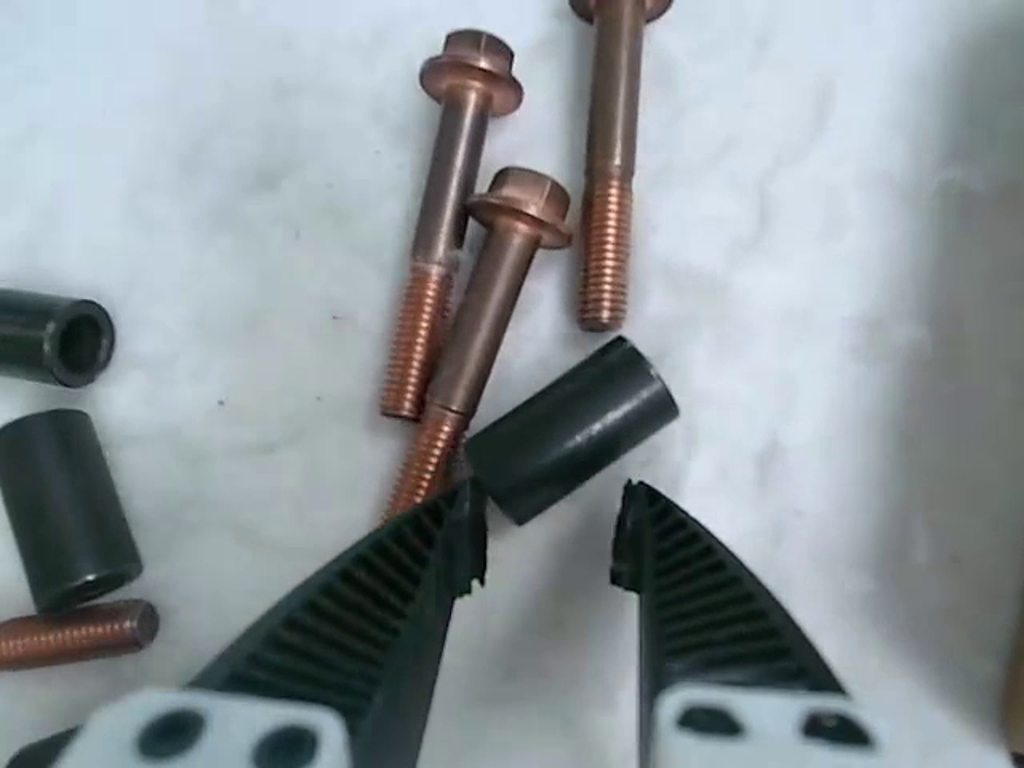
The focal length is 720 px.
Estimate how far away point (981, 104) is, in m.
0.159
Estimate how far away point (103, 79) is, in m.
0.177
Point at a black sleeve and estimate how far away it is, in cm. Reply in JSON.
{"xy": [568, 429], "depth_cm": 13.7}
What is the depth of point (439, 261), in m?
0.151
